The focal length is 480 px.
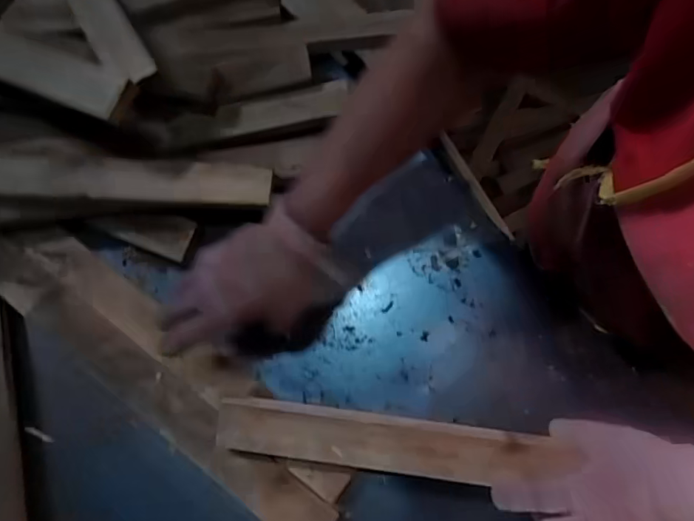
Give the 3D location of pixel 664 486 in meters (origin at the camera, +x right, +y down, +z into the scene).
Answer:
(0.254, 0.181, 0.384)

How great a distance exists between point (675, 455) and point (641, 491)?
0.139ft

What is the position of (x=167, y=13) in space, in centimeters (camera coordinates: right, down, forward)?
(-23.4, -32.2, 62.6)

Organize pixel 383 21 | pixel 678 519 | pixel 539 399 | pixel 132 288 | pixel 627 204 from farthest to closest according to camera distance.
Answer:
pixel 383 21, pixel 132 288, pixel 539 399, pixel 678 519, pixel 627 204

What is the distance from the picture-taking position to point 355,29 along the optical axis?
2.042 feet

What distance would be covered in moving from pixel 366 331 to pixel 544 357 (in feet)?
0.630

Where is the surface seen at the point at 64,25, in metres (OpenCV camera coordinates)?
(-0.354, -0.294, 0.601)

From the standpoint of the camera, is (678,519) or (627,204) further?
(678,519)

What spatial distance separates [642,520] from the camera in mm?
389

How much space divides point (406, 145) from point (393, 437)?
269mm

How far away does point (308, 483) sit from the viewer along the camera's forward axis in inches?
18.84

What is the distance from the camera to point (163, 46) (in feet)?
1.985

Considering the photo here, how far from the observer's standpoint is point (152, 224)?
56.9 centimetres

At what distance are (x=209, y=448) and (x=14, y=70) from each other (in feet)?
1.488

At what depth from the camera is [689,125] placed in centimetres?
21.8

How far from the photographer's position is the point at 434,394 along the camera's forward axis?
51.7 centimetres

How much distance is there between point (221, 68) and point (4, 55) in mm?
232

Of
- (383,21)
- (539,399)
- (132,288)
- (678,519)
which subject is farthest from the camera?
(383,21)

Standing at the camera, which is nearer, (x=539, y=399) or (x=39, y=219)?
(x=539, y=399)

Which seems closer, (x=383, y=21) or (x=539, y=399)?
(x=539, y=399)

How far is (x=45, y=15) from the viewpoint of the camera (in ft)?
1.977

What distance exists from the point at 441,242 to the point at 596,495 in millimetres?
287

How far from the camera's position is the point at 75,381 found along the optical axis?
53.3 cm
